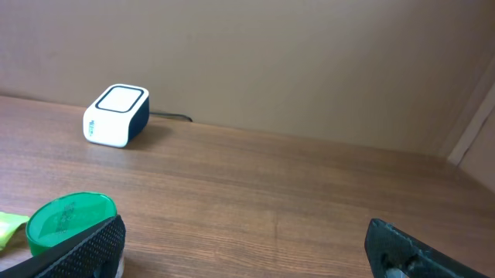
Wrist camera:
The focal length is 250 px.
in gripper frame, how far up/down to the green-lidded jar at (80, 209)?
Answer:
79 mm down
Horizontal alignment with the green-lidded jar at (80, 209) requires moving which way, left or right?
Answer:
Left
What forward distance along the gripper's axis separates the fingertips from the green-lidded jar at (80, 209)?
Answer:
102 mm
